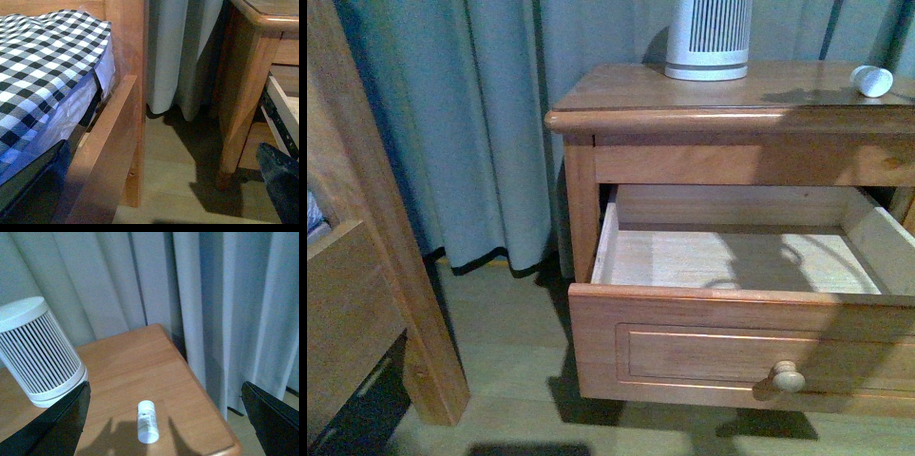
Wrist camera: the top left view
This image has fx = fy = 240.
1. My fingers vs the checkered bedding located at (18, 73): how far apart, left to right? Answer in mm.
That's 116 millimetres to the left.
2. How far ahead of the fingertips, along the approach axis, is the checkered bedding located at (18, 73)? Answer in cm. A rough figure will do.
It's 11 centimetres.
